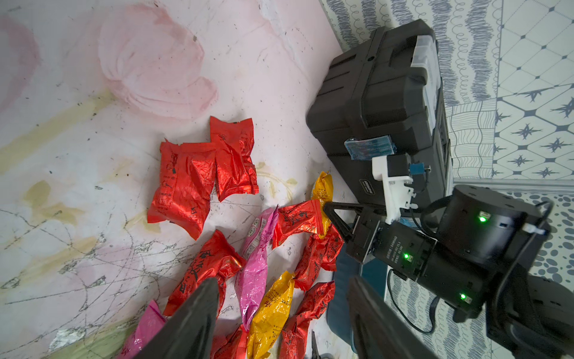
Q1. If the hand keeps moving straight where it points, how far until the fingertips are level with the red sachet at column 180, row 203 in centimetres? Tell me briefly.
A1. 9.7cm more.

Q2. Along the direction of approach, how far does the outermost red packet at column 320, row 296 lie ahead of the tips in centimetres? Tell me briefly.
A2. 16.2cm or so.

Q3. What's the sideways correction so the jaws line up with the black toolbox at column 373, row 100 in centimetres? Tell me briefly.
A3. It's 12.8cm to the right.

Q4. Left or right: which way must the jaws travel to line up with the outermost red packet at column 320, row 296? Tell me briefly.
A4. Right, judging by the image.

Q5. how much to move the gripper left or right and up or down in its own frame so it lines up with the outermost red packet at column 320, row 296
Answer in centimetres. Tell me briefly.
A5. Go 6.5cm to the right and 24.8cm down.

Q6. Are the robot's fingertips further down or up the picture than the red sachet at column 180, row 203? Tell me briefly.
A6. In the picture, the robot's fingertips appear further down.

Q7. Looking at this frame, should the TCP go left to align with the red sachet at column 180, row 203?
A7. yes

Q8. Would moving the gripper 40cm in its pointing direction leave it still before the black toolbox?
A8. no

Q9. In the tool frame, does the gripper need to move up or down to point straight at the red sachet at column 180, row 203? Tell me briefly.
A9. Move down.

